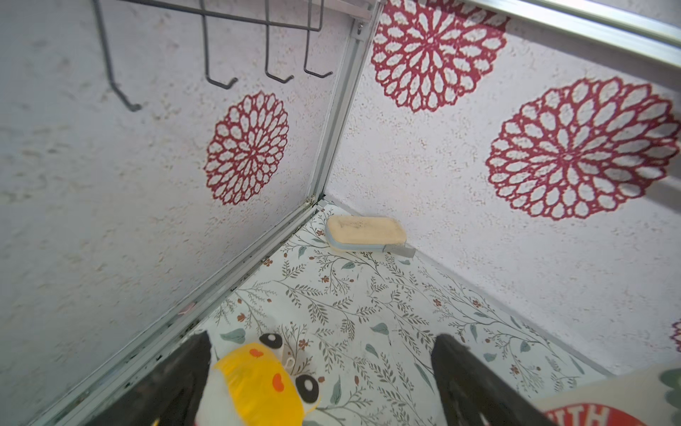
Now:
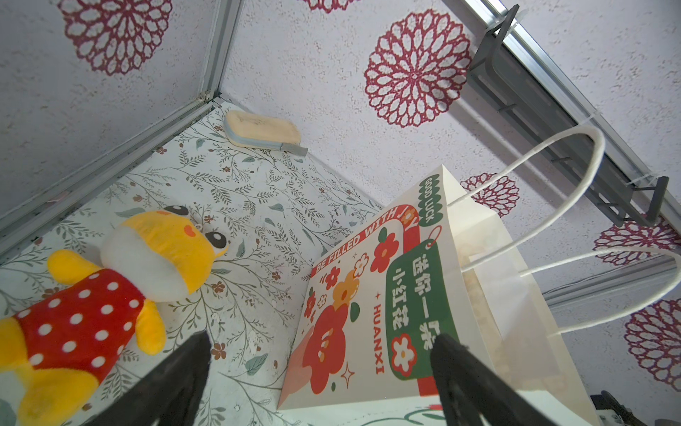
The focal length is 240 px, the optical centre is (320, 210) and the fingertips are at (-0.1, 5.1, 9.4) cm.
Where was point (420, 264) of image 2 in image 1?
out of view
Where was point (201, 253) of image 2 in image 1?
[288, 416]
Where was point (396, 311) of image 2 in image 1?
out of view
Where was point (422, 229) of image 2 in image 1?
out of view
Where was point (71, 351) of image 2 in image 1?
out of view
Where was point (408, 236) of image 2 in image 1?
out of view
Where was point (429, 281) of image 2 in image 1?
out of view
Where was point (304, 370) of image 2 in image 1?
out of view
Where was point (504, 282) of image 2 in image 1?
out of view
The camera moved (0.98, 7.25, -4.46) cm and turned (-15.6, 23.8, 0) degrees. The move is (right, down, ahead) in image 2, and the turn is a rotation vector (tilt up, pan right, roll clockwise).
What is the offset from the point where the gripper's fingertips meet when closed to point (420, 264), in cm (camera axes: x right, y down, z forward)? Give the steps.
In image 1: out of view, so can't triangulate
Depth by eye ≈ 19.9 cm
Right of the camera ≈ 8.3 cm
Down from the camera ≈ 4.2 cm
From the fingertips = (right, down, depth) - fingertips = (8.3, 4.2, 19.9) - (-0.1, 5.1, 9.4) = (8.4, -0.9, 10.5) cm
Would closing now pinch that exact spot? no
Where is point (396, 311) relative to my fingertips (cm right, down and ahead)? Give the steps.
In image 1: out of view, so can't triangulate
Depth by eye ≈ 19.5 cm
Right of the camera ≈ 6.2 cm
Down from the camera ≈ 7.7 cm
From the fingertips = (right, down, depth) - fingertips = (6.2, 7.7, 19.5) - (-0.1, 5.1, 9.4) = (6.3, 2.6, 10.1) cm
Would closing now pinch that exact spot? no
